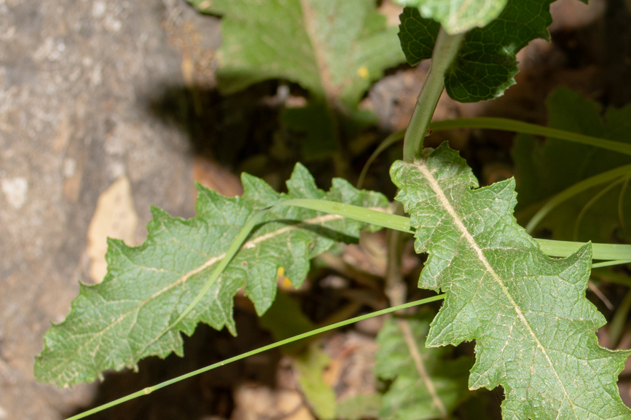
Input: If you stretched a string from the thin green grass blade at pixel column 543, row 243 straight to the leaf midrib at pixel column 502, row 286, how long would it be, in cm?
Output: 1.9 cm.
Input: How wide should I open the fingers to get around the plant stem at pixel column 429, row 94, in cm?
Output: 0.4 cm.
Input: Compute the depth of the leaf midrib at pixel column 502, row 286 in camera coordinates. Answer in cm.
Output: 17.3 cm.
